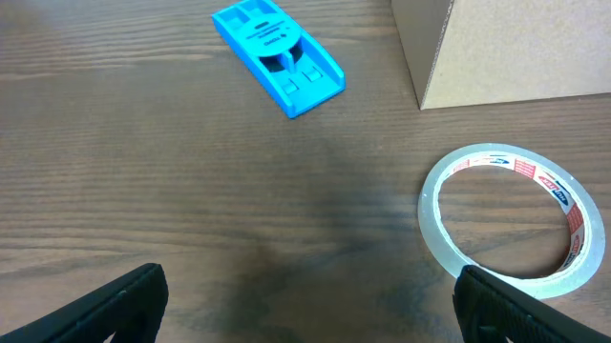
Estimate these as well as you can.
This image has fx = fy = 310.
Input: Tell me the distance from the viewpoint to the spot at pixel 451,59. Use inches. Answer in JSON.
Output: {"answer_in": 7.5}
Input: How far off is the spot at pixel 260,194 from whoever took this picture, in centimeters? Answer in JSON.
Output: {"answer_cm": 20.8}
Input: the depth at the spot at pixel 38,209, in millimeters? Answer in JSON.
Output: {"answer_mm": 221}
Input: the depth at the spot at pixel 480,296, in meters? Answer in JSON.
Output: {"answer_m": 0.083}
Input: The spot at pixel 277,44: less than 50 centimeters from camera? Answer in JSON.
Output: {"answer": true}
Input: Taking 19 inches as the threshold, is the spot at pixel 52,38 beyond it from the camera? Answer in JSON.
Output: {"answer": false}
